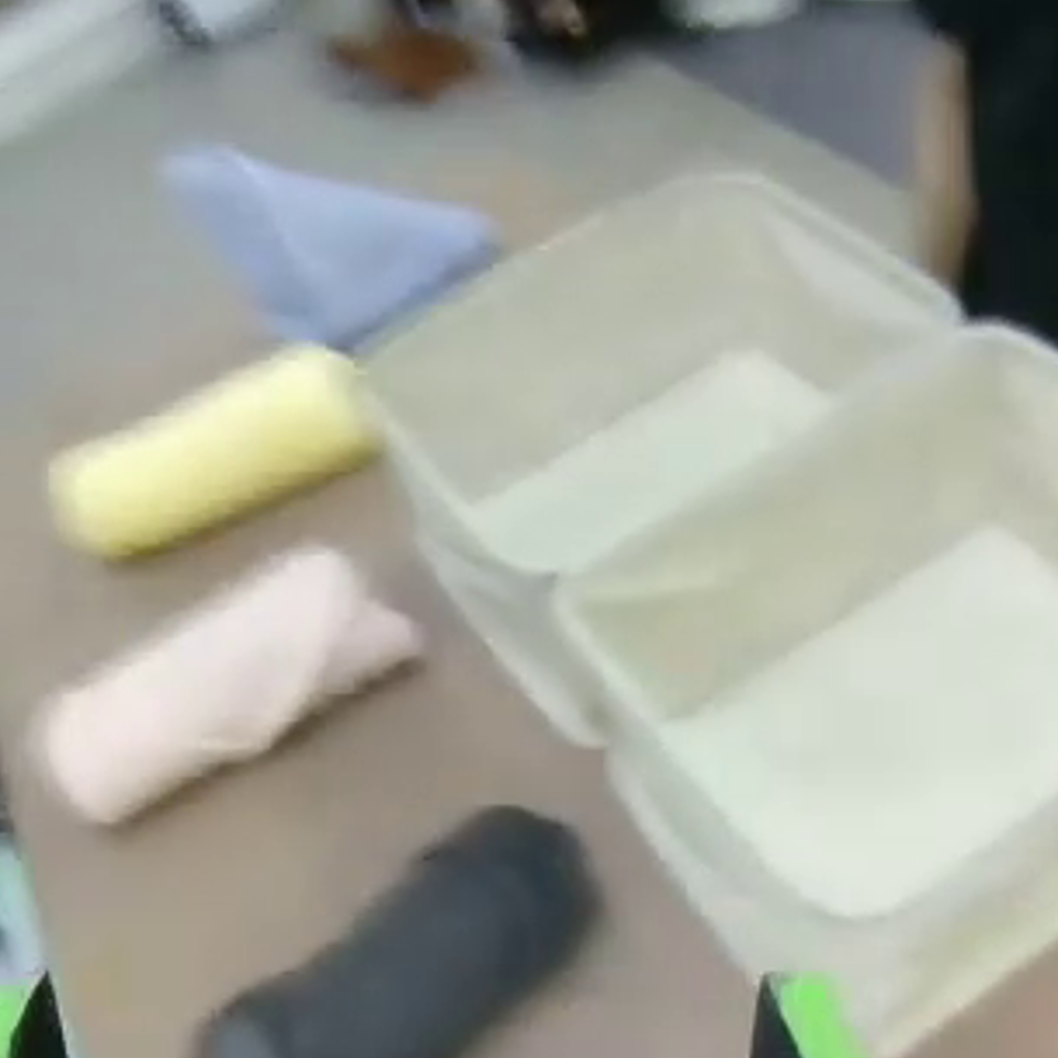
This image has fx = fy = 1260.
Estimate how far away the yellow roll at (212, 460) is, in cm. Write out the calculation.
Actual span: about 8.8 cm
Endpoints: (186, 400), (236, 514)
Span in pixels = sqrt((236 - 186)^2 + (514 - 400)^2) = 124 px
Distance from the camera = focal length * actual span / span in pixels = 1260 * 8.8 / 124 = 89.4 cm
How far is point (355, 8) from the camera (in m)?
3.636
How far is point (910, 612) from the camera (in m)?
0.646
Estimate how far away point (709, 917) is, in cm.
58.1
